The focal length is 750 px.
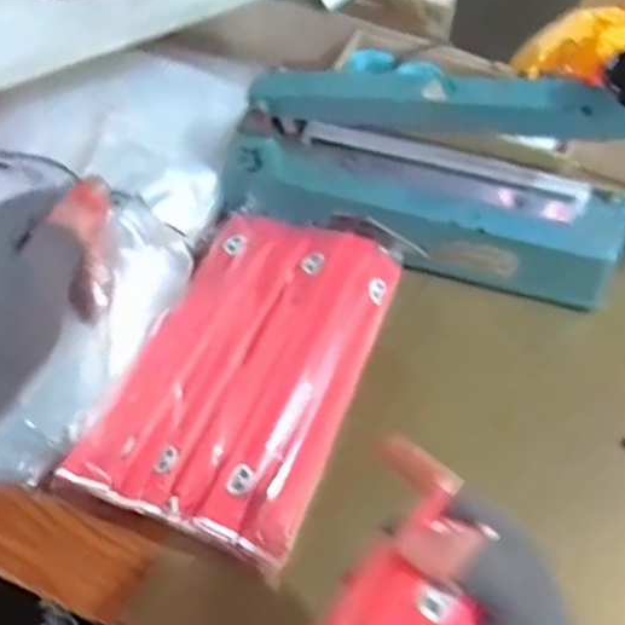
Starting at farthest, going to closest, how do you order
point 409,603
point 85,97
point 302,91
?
1. point 85,97
2. point 302,91
3. point 409,603

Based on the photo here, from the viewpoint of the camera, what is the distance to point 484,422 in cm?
65.8

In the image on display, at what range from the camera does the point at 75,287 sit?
335 mm

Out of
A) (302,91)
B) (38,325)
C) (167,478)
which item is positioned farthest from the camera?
(302,91)

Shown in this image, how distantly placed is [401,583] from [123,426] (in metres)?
0.251

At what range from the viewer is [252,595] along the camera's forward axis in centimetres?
47.1

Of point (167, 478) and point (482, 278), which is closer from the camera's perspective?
point (167, 478)

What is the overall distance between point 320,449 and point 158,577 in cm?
13.4

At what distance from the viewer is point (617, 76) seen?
459 mm

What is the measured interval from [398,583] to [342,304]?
25.3cm

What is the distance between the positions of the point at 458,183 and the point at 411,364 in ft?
0.615

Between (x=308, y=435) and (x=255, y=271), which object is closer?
(x=308, y=435)

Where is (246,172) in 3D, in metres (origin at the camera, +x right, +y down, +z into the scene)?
(-0.051, -0.107, 0.584)

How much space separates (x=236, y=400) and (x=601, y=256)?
0.285m

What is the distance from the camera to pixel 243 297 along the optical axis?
0.544m

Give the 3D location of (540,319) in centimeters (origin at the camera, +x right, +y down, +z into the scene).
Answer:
(19.9, 0.6, 64.9)

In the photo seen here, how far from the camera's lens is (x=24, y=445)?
507 mm

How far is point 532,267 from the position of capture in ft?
1.871

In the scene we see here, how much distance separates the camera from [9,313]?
0.329 m

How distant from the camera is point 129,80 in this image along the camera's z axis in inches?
24.83

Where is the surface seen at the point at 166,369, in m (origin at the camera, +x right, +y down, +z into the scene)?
(-0.100, 0.039, 0.514)

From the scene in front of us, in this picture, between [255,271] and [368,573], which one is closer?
[368,573]

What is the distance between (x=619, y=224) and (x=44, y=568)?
0.462 m
